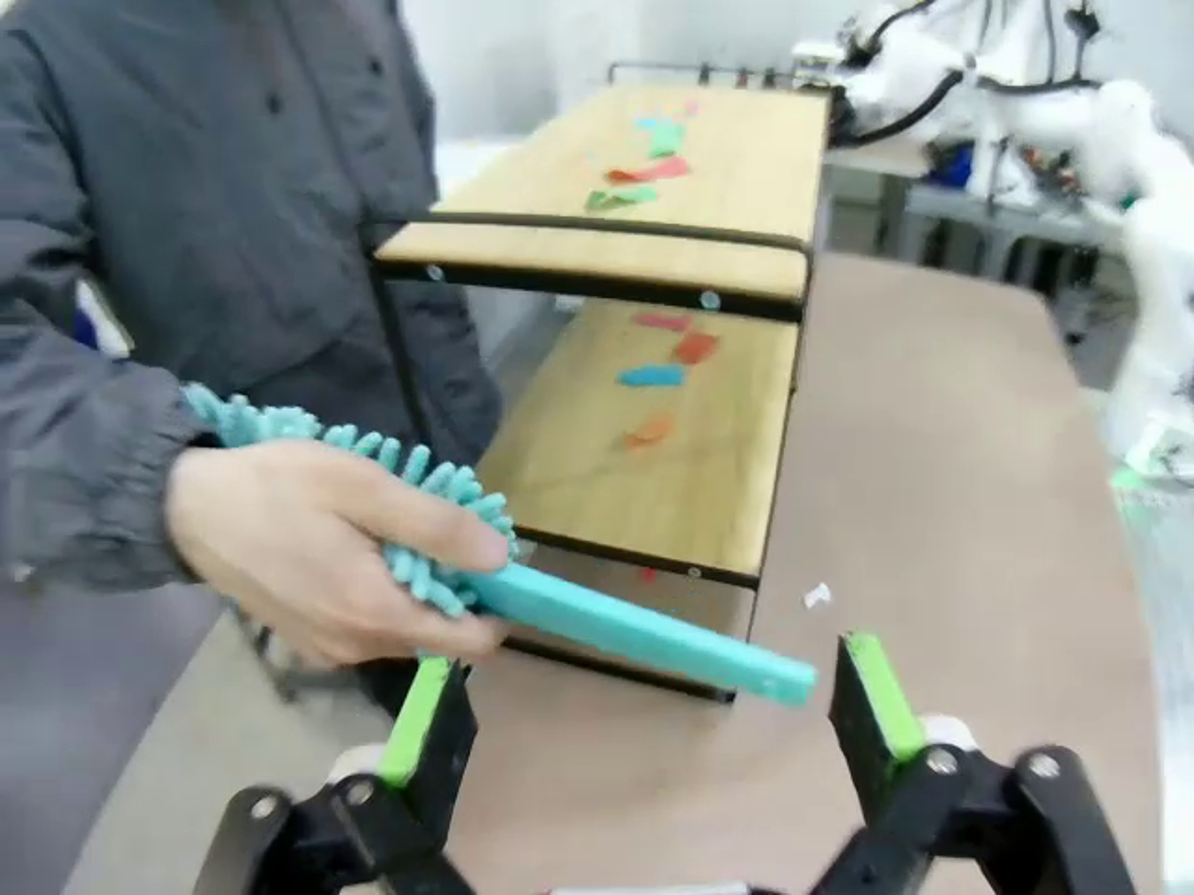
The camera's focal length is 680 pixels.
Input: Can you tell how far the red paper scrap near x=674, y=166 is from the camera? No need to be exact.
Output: It's roughly 371 mm from the lens.
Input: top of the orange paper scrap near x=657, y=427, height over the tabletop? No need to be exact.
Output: Its top is 164 mm up.
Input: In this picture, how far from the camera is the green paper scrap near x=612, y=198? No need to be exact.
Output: It's 336 mm away.
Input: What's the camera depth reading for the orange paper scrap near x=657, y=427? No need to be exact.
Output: Estimated at 475 mm.
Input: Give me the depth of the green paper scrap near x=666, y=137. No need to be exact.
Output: Looks like 417 mm.
